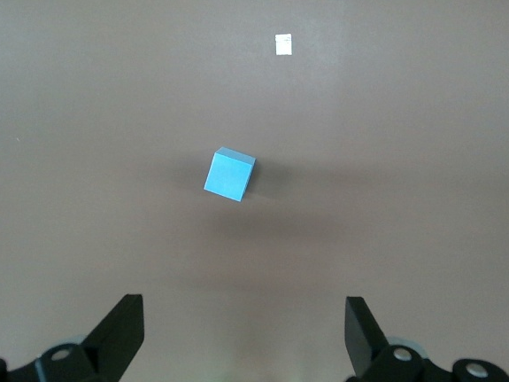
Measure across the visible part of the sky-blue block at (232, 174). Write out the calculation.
True size ≈ 5.8 cm
Endpoints: (211, 167), (247, 179)
Apparent size = sqrt((247 - 211)^2 + (179 - 167)^2) = 38 px
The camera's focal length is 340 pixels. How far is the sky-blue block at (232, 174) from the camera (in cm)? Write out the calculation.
Depth = focal length * true size / apparent size = 340 * 5.8 / 38 = 51.9 cm
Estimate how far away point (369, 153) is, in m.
0.552
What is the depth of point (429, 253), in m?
0.588
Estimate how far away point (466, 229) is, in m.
0.574
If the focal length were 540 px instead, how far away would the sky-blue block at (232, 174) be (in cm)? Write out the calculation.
Depth = focal length * true size / apparent size = 540 * 5.8 / 38 = 82.4 cm
